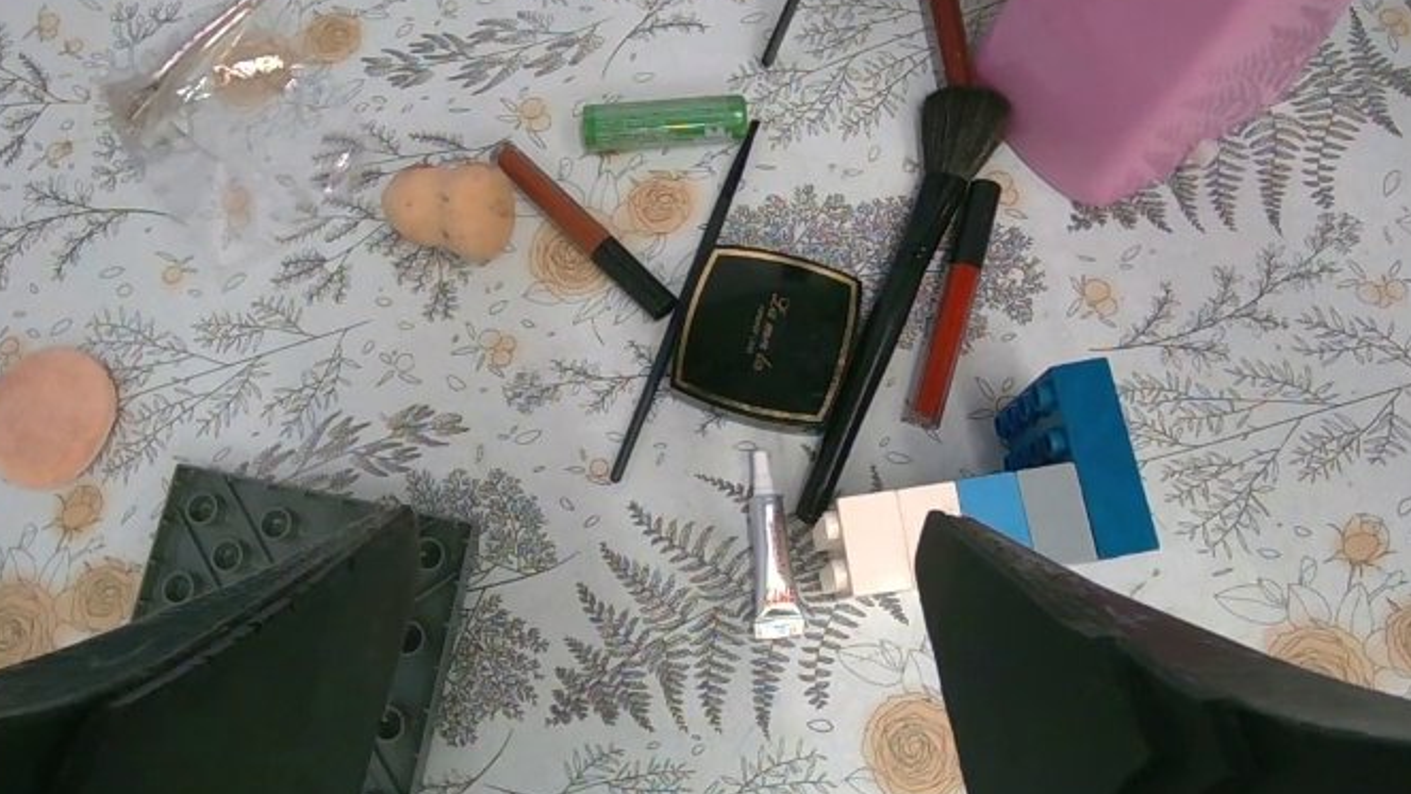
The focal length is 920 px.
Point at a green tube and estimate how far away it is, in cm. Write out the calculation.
Location: (673, 122)
Endpoints: (581, 130), (744, 117)
Size in pixels = √((744 - 581)² + (130 - 117)²) = 164 px
Actual size ≈ 6.8 cm
Depth = focal length × actual size / size in pixels = 920 × 6.8 / 164 = 38.1 cm
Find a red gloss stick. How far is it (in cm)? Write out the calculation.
Location: (980, 203)
Endpoints: (922, 427), (987, 182)
Size in pixels = √((987 - 922)² + (427 - 182)²) = 253 px
Actual size ≈ 10.3 cm
Depth = focal length × actual size / size in pixels = 920 × 10.3 / 253 = 37.5 cm
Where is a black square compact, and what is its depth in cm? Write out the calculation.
Location: (773, 305)
Endpoints: (685, 313), (845, 357)
Size in pixels = √((845 - 685)² + (357 - 313)²) = 166 px
Actual size ≈ 6.4 cm
Depth = focal length × actual size / size in pixels = 920 × 6.4 / 166 = 35.5 cm
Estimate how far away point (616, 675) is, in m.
0.35
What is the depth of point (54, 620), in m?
0.37
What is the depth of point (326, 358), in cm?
38.5
